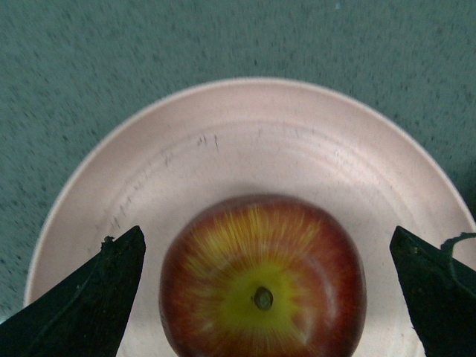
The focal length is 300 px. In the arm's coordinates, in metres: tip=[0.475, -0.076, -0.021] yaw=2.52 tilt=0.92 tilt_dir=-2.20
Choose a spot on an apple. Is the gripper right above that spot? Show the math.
Apple: pixel (262, 279)
Where the gripper would land: (267, 236)
Gap right in the image ≈ -0.002 m
Gap up in the image ≈ -0.015 m
Image right, in the arm's axes = (cos(yaw), sin(yaw)) = (cos(2.52), sin(2.52)) = (-0.813, 0.582)
Image up, in the arm's axes = (-sin(yaw), cos(yaw)) = (-0.582, -0.813)
Move = gap right · image right + gap up · image up = -0.002 · (-0.813, 0.582) + (-0.015) · (-0.582, -0.813) = (0.010, 0.011) m
Goal = tip + move = (0.475, -0.076) + (0.010, 0.011) = (0.485, -0.065) m
Length of the move = √(0.010² + 0.011²) = 0.015 m
Lined up (within 0.02 m)? 0.015 < 0.02, so yes
